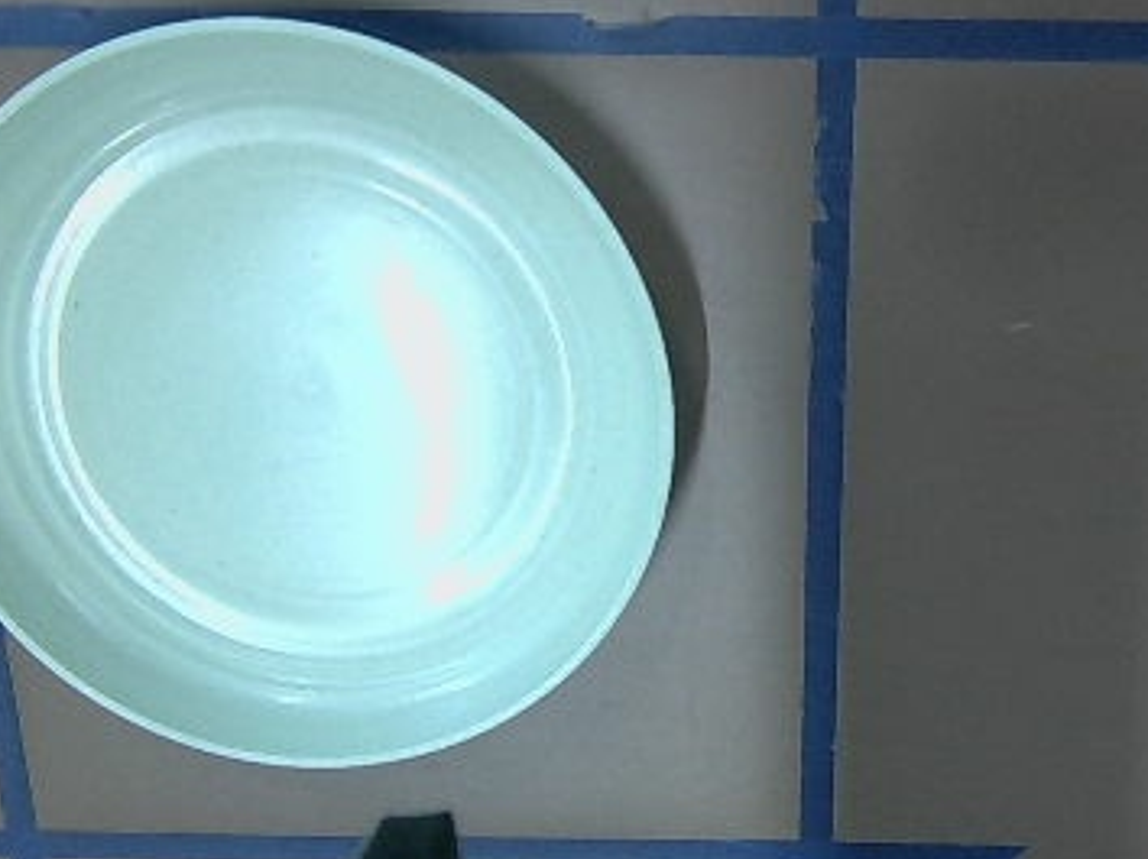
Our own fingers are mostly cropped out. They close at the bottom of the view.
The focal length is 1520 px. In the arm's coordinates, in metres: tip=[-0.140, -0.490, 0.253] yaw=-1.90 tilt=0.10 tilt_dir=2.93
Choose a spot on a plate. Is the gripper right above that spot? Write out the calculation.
Plate: pixel (277, 345)
Where the gripper would land: (854, 331)
Error right in the picture ≈ -0.152 m
Error up in the picture ≈ 0.001 m
Picture right, in the arm's axes = (cos(yaw), sin(yaw)) = (cos(-1.90), sin(-1.90)) = (-0.323, -0.946)
Picture up, in the arm's axes = (-sin(yaw), cos(yaw)) = (0.946, -0.323)
Move = error right × picture right + error up × picture up = -0.152 × (-0.323, -0.946) + 0.001 × (0.946, -0.323) = (0.050, 0.143) m
Goal = tip + move = (-0.140, -0.490) + (0.050, 0.143) = (-0.090, -0.347) m
Distance to move = √(0.050² + 0.143²) = 0.151 m
Lined up (within 0.02 m)? 0.151 ≥ 0.02, so no
